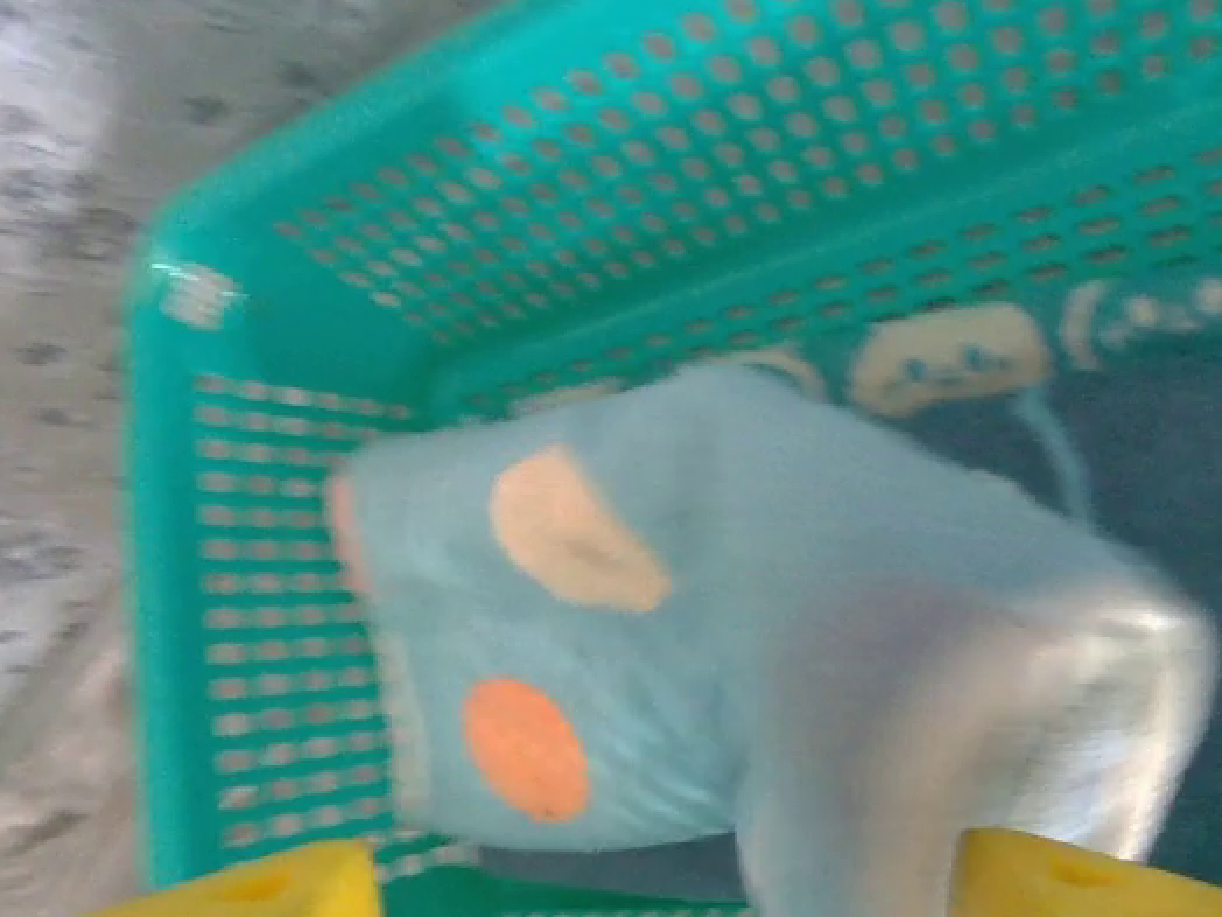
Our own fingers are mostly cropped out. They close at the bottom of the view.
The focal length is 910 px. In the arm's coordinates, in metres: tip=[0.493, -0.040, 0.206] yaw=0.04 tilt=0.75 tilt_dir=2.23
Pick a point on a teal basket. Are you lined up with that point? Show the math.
Teal basket: at (640, 173)
Where the gripper would land, going straight down: (954, 754)
Gap right in the picture ≈ -0.070 m
Gap up in the picture ≈ 0.160 m
Picture right, in the arm's axes = (cos(yaw), sin(yaw)) = (cos(0.04), sin(0.04)) = (0.999, 0.040)
Picture up, in the arm's axes = (-sin(yaw), cos(yaw)) = (-0.040, 0.999)
Move = gap right * picture right + gap up * picture up = -0.070 * (0.999, 0.040) + 0.160 * (-0.040, 0.999) = (-0.076, 0.157) m
Target = tip + move = (0.493, -0.040) + (-0.076, 0.157) = (0.417, 0.117) m
Length of the move = sqrt((-0.076)^2 + 0.157^2) = 0.174 m
Lined up (within 0.02 m)? 0.174 >= 0.02, so no
